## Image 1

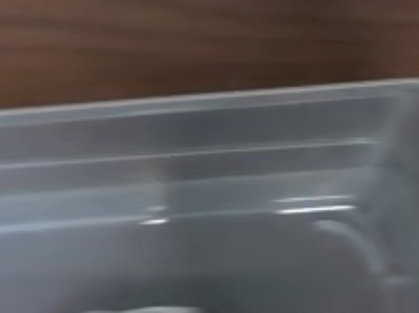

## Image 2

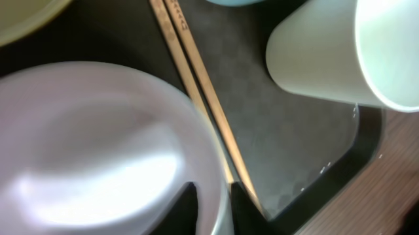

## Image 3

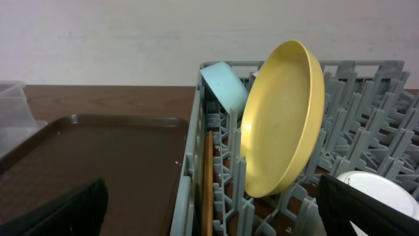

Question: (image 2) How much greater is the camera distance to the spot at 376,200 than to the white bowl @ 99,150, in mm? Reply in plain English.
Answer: The depth of the spot at 376,200 exceeds that of the white bowl @ 99,150 by 90 millimeters.

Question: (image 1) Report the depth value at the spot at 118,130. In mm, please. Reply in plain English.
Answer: The distance between the camera and the spot at 118,130 comes out to 212 millimeters.

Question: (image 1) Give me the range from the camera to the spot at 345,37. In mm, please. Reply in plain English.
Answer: The spot at 345,37 sits 310 millimeters from the camera.

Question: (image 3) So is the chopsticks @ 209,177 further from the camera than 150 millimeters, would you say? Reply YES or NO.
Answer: YES

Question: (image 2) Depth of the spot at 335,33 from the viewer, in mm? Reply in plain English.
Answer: The distance from the camera to the spot at 335,33 is 93 millimeters.

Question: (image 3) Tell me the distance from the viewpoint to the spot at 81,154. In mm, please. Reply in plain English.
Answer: The spot at 81,154 sits 360 millimeters from the camera.

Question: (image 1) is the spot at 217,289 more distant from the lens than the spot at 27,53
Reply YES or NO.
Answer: NO

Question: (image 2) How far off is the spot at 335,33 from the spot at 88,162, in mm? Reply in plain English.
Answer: Measured point to point, the spot at 88,162 and the spot at 335,33 are 149 millimeters apart.

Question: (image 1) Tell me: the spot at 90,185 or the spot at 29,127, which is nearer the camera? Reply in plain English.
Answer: Out of the spot at 90,185 and the spot at 29,127, closest to the camera is the spot at 29,127.

